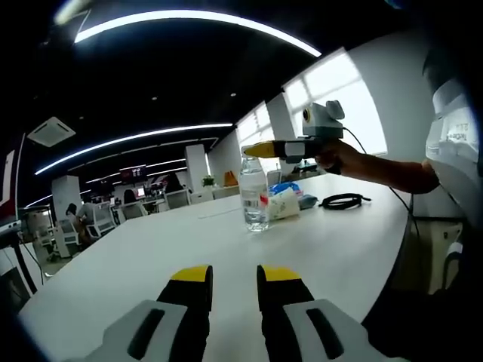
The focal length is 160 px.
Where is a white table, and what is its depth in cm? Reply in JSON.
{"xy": [143, 256], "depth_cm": 28.8}
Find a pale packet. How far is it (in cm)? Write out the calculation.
Position in the image: (281, 204)
Endpoints: (279, 193), (285, 217)
Apparent size = √((285 - 279)² + (217 - 193)²) = 25 px
True size ≈ 6.5 cm
Depth = focal length × true size / apparent size = 160 × 6.5 / 25 = 41.6 cm
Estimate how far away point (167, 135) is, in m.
4.264
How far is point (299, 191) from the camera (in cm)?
61.3
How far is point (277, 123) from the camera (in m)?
3.389
